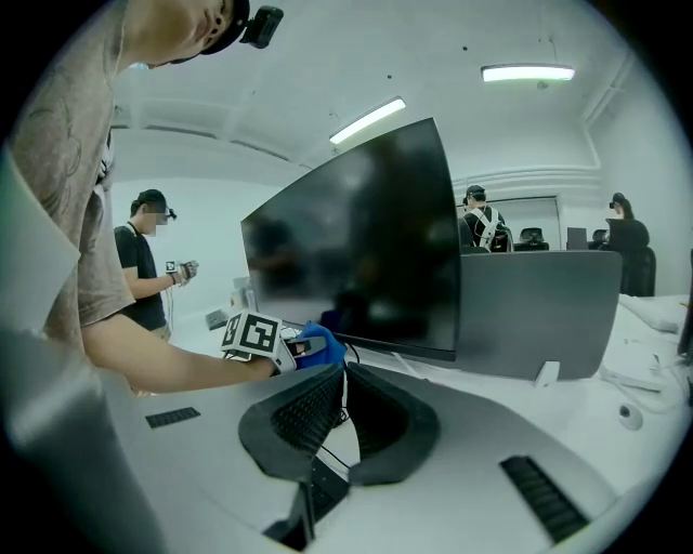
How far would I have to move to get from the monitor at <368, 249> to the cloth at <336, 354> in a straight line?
24.0 centimeters
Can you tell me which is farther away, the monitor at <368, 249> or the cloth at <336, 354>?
the cloth
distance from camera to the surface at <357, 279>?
28.4 centimeters
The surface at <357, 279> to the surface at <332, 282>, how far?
5.8 centimeters
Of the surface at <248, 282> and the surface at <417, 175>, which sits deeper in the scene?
the surface at <248, 282>
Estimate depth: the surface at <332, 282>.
31.9 centimeters
